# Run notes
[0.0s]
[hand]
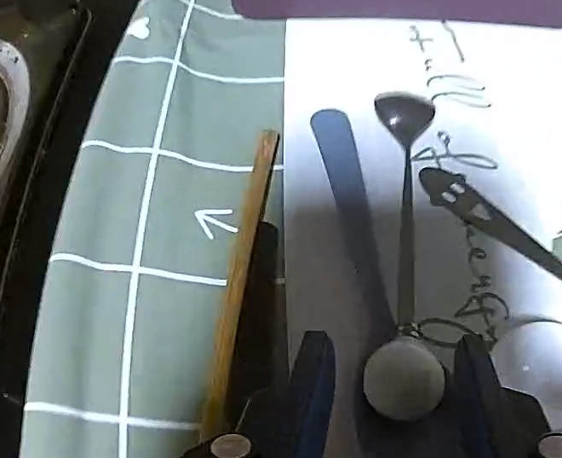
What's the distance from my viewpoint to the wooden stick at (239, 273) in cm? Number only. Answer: 17.1
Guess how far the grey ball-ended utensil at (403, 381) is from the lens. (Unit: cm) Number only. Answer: 13.9
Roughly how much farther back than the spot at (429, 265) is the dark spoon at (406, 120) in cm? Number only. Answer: 3.5
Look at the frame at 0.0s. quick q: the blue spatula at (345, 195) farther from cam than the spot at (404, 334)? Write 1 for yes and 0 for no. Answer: 1
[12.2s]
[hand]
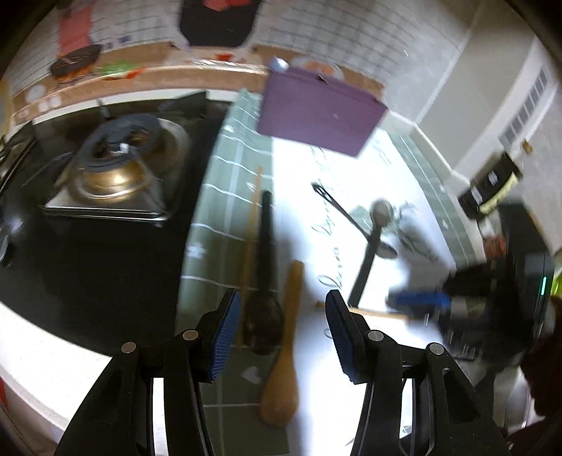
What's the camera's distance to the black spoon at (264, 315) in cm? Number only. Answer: 16.8
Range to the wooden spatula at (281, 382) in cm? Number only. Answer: 13.9
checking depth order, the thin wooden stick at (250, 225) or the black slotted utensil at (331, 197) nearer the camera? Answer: thin wooden stick
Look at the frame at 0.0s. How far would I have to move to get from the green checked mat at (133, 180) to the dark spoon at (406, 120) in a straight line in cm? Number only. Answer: 10.8
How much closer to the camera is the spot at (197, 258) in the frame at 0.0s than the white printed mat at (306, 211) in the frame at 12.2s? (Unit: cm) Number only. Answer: 7.0
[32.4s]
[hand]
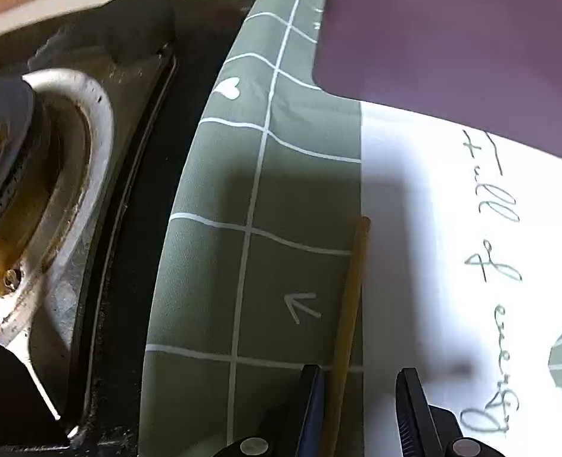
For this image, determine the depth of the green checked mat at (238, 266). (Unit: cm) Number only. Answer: 13.1
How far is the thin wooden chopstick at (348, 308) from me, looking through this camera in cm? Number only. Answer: 13.5
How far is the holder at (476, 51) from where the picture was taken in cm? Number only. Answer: 14.5
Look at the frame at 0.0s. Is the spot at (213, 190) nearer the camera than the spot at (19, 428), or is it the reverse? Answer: spot at (19, 428)
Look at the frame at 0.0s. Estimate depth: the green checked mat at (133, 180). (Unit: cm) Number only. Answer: 18.1
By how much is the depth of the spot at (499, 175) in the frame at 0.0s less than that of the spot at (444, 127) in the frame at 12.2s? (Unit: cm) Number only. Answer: 18.2
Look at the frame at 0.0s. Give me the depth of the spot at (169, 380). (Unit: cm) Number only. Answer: 14.9
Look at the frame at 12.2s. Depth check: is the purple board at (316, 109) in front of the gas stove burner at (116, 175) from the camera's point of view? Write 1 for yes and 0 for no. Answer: 0
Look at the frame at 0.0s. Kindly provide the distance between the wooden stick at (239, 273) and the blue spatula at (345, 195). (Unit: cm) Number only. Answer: 4.8
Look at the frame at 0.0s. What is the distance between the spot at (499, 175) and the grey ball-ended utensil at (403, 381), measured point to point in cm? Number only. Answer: 9.2
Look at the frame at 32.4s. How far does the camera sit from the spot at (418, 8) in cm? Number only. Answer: 13.5
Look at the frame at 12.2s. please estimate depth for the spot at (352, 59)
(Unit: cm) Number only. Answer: 33.2
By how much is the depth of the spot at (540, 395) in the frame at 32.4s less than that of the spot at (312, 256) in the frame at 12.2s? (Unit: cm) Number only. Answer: 9.3
